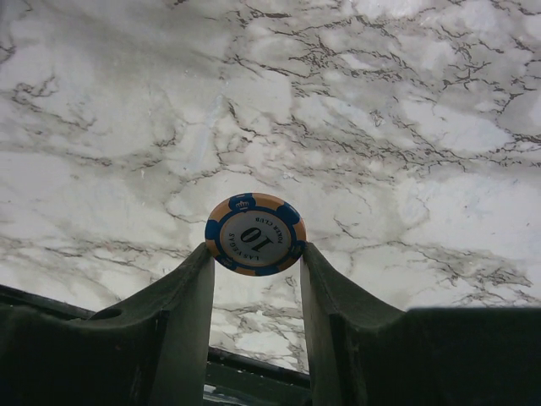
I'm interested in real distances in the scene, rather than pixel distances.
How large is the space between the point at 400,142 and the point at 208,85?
4.97 inches

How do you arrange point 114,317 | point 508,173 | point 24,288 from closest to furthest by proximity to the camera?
point 114,317 → point 508,173 → point 24,288

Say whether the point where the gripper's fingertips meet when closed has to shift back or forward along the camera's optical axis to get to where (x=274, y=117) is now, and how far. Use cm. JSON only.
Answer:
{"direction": "forward", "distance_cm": 6.0}

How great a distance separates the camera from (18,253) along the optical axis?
0.28 meters

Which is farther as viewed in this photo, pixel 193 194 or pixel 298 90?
pixel 193 194

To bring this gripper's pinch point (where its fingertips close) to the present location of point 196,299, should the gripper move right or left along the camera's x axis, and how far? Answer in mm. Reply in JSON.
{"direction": "left", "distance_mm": 17}

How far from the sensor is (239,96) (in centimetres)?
20.3

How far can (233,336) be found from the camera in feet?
1.09

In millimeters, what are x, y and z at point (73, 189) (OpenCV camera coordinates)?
(-148, -11, 244)

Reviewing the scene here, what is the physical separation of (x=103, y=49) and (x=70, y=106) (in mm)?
46

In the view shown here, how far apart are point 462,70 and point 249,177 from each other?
0.476ft

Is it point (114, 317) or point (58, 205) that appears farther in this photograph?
point (58, 205)

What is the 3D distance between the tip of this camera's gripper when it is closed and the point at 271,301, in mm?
168

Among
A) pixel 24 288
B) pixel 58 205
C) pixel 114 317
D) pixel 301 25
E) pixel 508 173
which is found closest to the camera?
pixel 114 317

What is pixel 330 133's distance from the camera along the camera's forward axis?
8.39 inches

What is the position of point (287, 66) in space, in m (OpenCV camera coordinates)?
(0.009, -0.080, 0.192)

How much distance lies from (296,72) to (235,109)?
4.3cm

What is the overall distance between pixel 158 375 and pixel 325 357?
36mm

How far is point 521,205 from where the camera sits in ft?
0.78

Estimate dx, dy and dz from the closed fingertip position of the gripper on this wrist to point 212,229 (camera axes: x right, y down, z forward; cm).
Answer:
(-1.7, -1.0, -2.1)

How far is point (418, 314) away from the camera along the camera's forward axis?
0.04 m

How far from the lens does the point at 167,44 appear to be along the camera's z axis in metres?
0.19

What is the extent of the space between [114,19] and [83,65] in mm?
35

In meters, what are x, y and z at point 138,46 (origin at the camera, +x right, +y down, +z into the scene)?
(-0.077, -0.091, 0.189)

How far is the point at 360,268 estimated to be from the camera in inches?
10.85

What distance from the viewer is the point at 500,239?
254 mm

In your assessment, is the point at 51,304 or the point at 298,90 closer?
the point at 298,90
